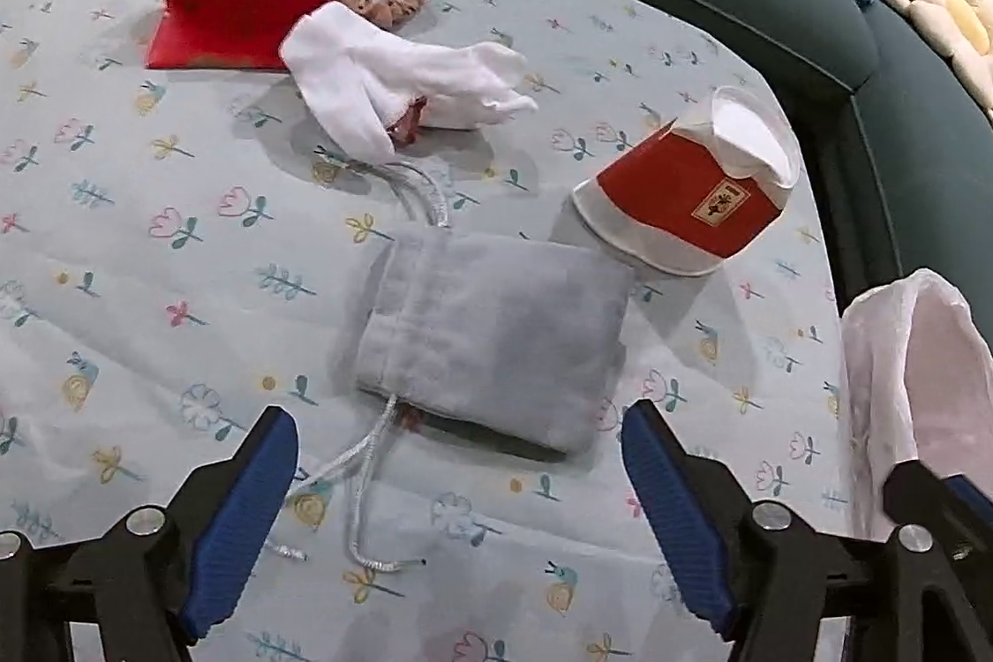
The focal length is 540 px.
> Camera-wise, the grey drawstring pouch or the red envelope at pixel <225, 18>, which is closer?
The grey drawstring pouch
> For a 46 millimetres opening, is the grey drawstring pouch narrow enough?
No
> I'd like the distance from the camera to the white cloth at pixel <357, 74>.
217 millimetres
